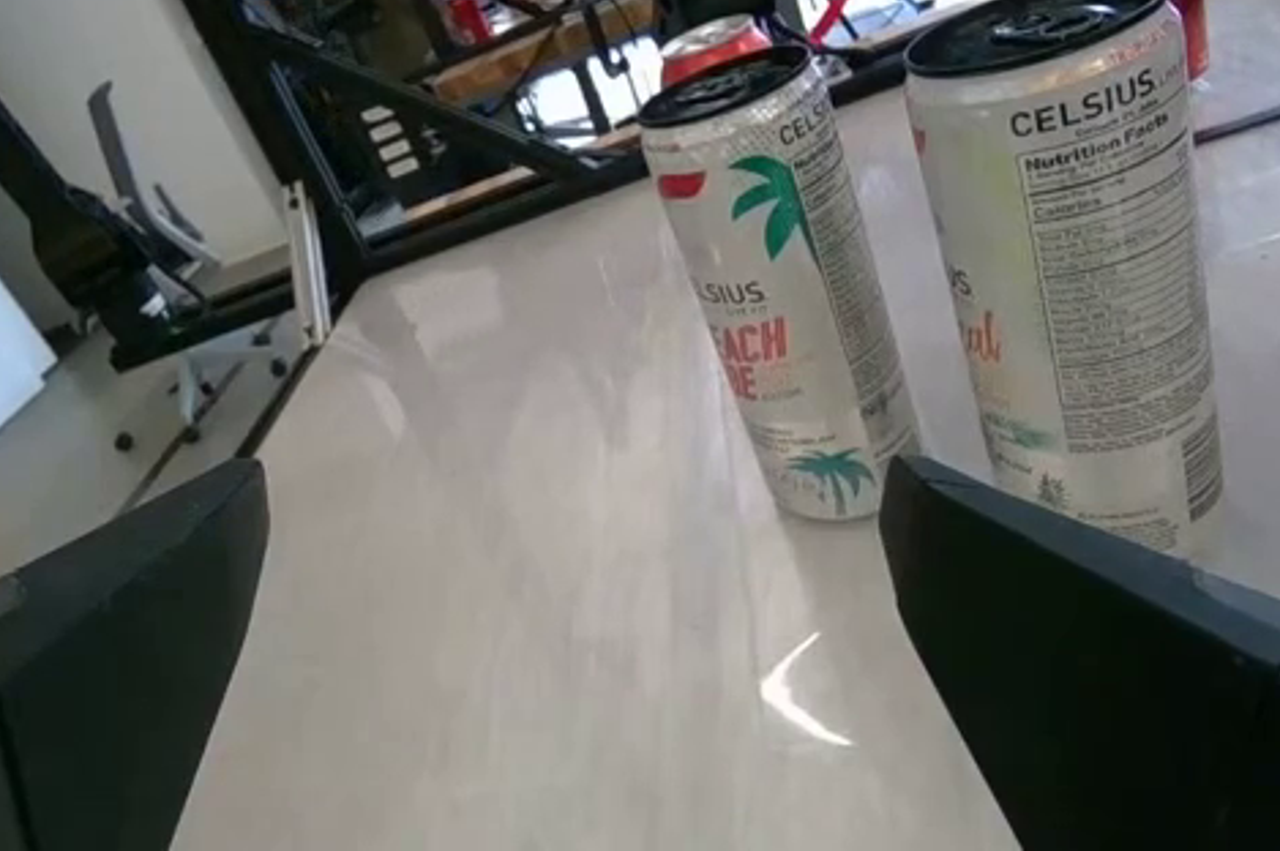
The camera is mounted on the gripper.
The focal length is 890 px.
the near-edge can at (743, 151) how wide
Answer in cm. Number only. 5.4
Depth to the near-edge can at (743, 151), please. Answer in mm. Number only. 255
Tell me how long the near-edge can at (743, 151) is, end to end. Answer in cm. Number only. 16.7
